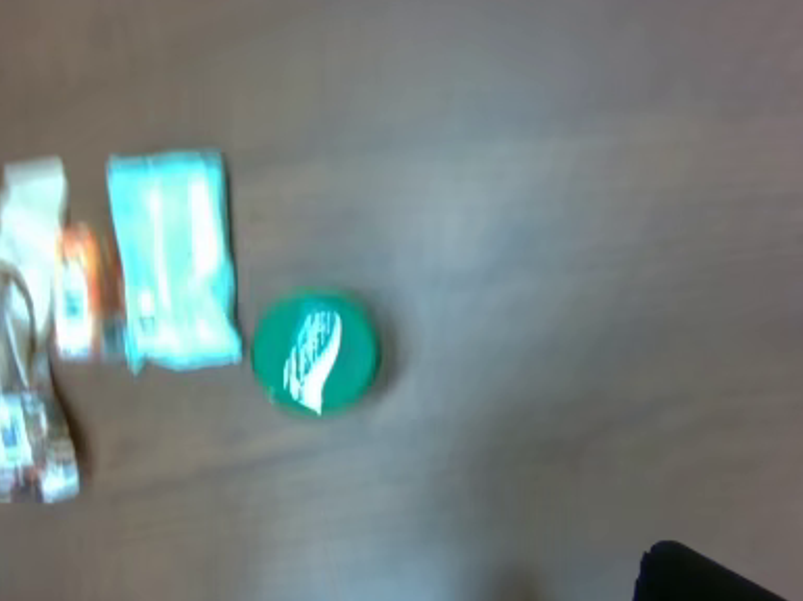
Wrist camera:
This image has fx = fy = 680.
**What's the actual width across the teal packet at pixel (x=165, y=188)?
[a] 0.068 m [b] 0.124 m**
[a] 0.068 m

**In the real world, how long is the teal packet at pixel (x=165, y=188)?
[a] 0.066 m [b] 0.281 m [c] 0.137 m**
[c] 0.137 m

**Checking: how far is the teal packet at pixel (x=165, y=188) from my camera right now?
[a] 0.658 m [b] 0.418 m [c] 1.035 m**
[b] 0.418 m

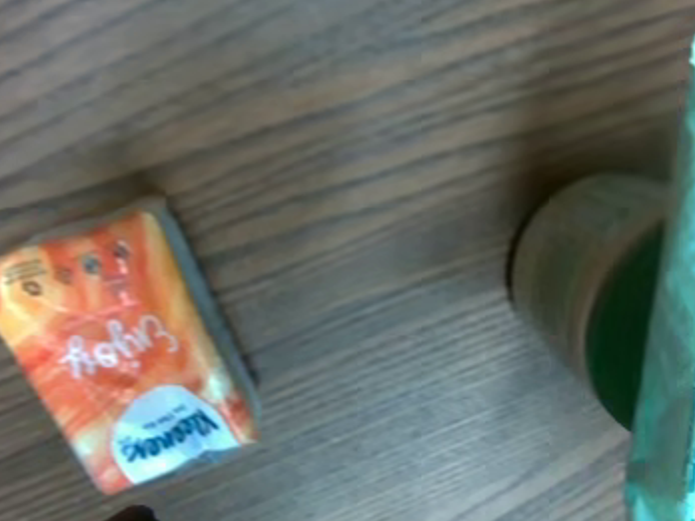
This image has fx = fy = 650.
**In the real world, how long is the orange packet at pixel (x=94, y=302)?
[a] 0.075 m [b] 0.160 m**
[a] 0.075 m

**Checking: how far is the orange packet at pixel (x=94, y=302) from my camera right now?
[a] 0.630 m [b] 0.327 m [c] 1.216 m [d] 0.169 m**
[d] 0.169 m

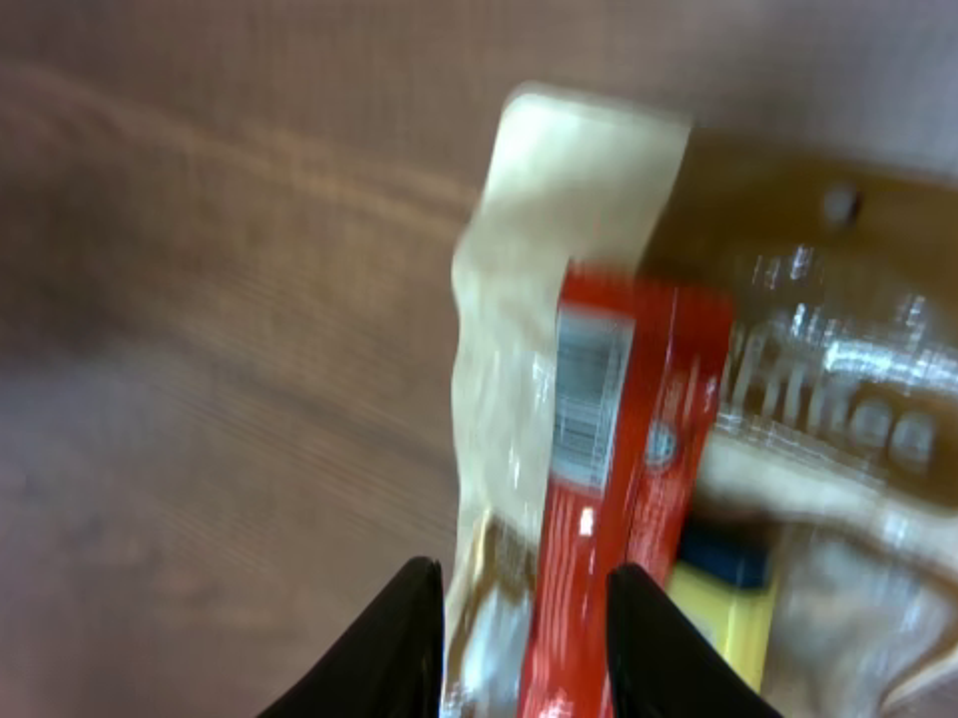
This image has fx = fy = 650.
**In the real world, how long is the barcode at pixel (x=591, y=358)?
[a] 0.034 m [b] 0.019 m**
[a] 0.034 m

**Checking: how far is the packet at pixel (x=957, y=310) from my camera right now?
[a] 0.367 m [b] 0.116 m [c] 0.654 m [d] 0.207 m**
[b] 0.116 m

